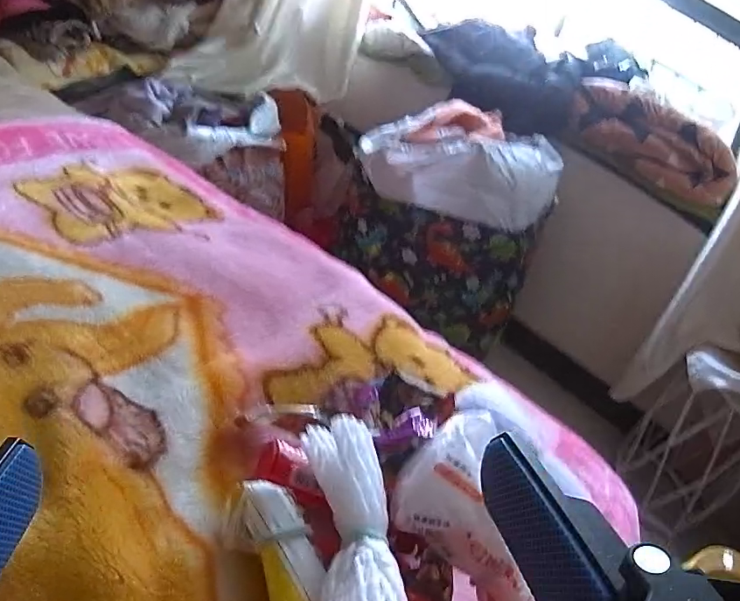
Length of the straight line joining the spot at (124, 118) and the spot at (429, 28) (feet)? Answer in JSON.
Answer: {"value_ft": 3.6}
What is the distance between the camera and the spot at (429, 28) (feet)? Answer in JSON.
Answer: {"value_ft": 5.6}
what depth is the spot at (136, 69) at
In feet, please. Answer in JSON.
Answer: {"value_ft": 4.6}
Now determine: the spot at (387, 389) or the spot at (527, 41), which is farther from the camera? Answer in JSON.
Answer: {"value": "spot at (527, 41)"}
